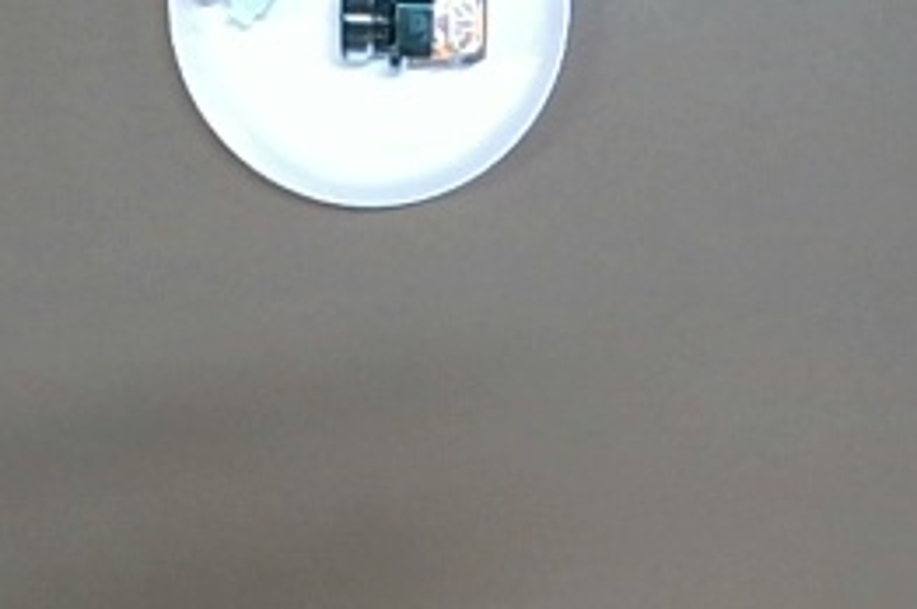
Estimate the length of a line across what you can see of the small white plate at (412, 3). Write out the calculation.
Physical size ≈ 18.4 cm
Edge pixels: (169, 3), (568, 3)
Size in pixels = 568 − 169 = 399 px
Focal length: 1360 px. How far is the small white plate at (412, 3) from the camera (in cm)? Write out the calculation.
Depth = focal length × physical size / size in pixels = 1360 × 18.4 / 399 = 62.7 cm
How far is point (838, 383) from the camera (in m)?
0.672
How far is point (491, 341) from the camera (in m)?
0.664
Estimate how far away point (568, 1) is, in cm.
63.0
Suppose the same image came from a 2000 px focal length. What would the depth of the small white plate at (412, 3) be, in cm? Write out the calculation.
Depth = focal length × physical size / size in pixels = 2000 × 18.4 / 399 = 92.2 cm
